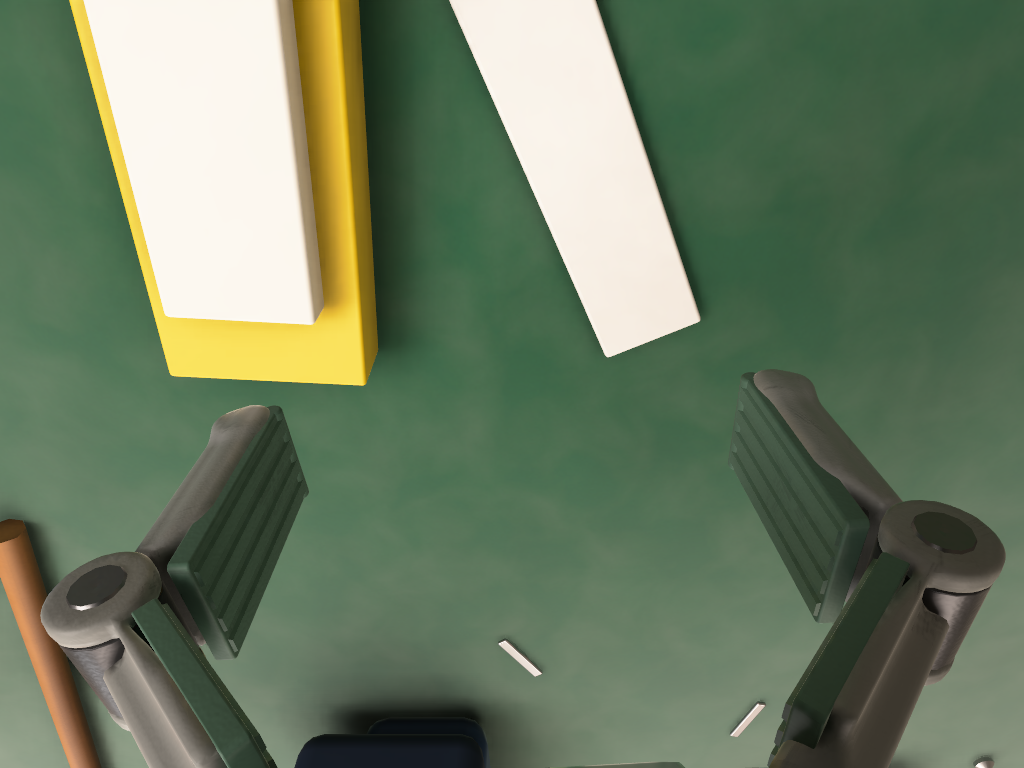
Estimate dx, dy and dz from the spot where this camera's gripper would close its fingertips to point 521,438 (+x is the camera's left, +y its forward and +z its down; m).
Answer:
(-0.005, 0.212, 0.020)

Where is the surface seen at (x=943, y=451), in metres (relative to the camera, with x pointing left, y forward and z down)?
(-0.251, 0.357, 0.039)

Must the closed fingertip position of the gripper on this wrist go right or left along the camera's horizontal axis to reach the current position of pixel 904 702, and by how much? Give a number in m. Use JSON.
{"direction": "right", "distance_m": 0.048}

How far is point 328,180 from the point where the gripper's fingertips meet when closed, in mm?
151

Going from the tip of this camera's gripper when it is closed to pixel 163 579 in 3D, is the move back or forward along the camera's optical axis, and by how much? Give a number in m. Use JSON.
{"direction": "back", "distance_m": 0.037}

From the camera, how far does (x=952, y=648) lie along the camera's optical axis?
0.296 ft

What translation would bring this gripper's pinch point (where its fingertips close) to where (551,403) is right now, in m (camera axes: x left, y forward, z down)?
(-0.021, 0.199, 0.000)

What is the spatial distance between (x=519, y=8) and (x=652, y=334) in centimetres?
15.3

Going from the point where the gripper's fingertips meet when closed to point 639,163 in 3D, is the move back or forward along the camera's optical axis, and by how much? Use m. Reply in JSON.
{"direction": "forward", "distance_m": 0.124}

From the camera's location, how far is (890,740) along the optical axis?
0.072m

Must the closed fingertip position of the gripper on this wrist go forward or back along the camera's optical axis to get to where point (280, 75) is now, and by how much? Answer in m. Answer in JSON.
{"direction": "forward", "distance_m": 0.064}

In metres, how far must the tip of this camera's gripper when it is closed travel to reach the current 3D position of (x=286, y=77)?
0.149

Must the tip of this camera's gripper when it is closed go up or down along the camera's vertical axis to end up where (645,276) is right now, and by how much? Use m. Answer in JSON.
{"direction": "up", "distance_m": 0.061}

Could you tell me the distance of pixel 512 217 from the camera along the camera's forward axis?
280 mm

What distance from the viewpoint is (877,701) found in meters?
0.074

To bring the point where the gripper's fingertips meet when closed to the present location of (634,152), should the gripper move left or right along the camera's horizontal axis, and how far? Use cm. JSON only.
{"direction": "right", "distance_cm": 5.1}

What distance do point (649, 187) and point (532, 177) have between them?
0.051 m

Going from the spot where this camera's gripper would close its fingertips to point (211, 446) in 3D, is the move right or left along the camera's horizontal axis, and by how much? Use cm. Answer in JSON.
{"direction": "left", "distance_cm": 5.9}

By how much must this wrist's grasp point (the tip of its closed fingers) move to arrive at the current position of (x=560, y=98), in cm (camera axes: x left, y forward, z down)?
(-1.9, 11.0, -12.5)

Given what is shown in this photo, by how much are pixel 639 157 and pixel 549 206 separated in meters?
0.043
